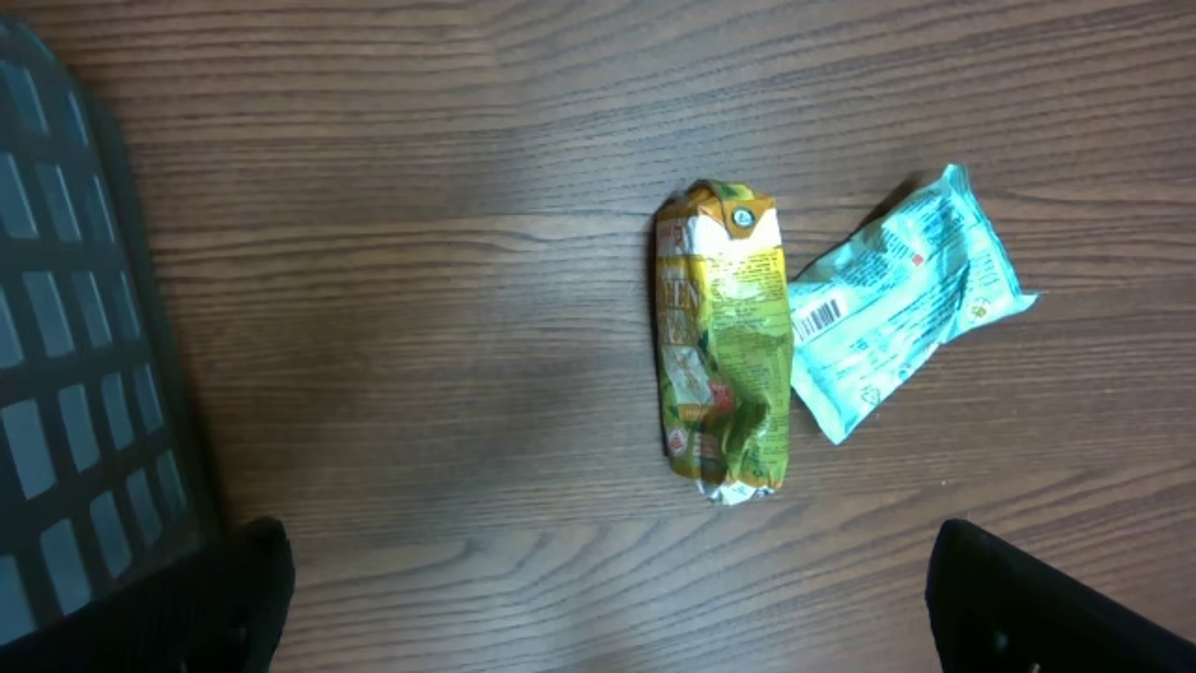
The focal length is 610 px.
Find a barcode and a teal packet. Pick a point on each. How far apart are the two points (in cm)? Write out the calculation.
Barcode: pixel (825, 316), depth ≈ 29.4 cm
Teal packet: pixel (916, 283), depth ≈ 29.5 cm
Difference across the image ≈ 4.8 cm
Depth difference = 29.5 - 29.4 = 0.1 cm
Distance = √(difference across the image² + depth difference²) = √(4.8² + 0.1²) = 4.8 cm
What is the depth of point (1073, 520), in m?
0.354
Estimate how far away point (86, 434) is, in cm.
19.3
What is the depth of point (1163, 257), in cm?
34.0
